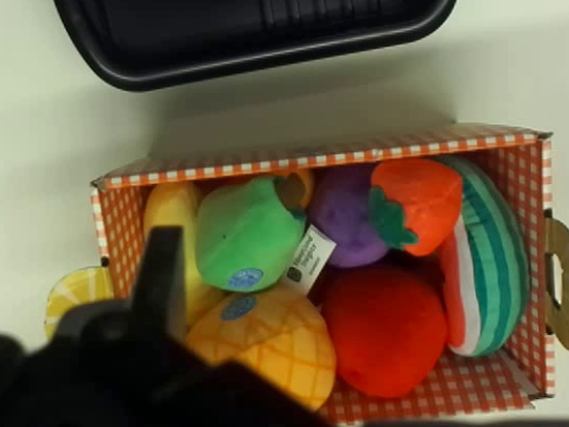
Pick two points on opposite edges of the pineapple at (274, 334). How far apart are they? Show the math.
Real size ≈ 8.1 cm
Endpoints: (210, 305), (335, 362)
Apparent size = √((335 − 210)² + (362 − 305)²) = 137 px
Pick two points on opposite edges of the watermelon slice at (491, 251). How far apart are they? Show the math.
Real size ≈ 4.9 cm
Endpoints: (438, 260), (522, 247)
Apparent size = √((522 − 438)² + (260 − 247)²) = 85 px
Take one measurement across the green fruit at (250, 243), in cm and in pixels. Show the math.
Real size ≈ 6.4 cm
Endpoints: (241, 183), (257, 291)
Apparent size = √((257 − 241)² + (291 − 183)²) = 109 px
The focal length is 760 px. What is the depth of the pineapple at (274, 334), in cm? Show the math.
Distance = focal length × real size ÷ apparent size = 760 × 8.1 ÷ 137 = 44.9 cm
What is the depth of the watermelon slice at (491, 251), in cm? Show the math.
Distance = focal length × real size ÷ apparent size = 760 × 4.9 ÷ 85 = 43.8 cm
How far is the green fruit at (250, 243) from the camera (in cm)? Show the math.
Distance = focal length × real size ÷ apparent size = 760 × 6.4 ÷ 109 = 44.6 cm
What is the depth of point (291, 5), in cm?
48.8
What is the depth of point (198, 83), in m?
0.513
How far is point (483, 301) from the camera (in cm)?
44.8
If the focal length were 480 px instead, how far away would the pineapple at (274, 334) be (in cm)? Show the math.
Distance = focal length × real size ÷ apparent size = 480 × 8.1 ÷ 137 = 28.4 cm
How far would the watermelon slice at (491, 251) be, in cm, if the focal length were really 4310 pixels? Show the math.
Distance = focal length × real size ÷ apparent size = 4310 × 4.9 ÷ 85 = 248.5 cm
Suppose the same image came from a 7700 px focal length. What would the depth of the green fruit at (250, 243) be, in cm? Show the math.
Distance = focal length × real size ÷ apparent size = 7700 × 6.4 ÷ 109 = 452.1 cm
